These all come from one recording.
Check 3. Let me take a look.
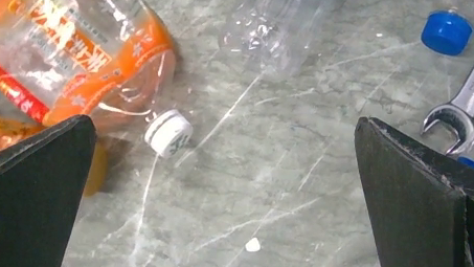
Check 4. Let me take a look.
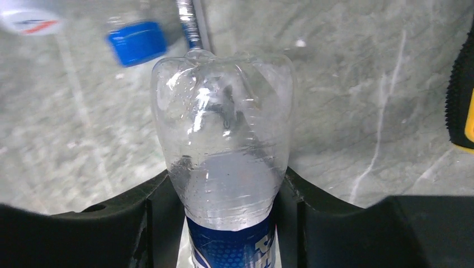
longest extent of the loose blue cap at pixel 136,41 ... 3.0 cm
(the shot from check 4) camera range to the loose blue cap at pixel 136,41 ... 13.1 cm
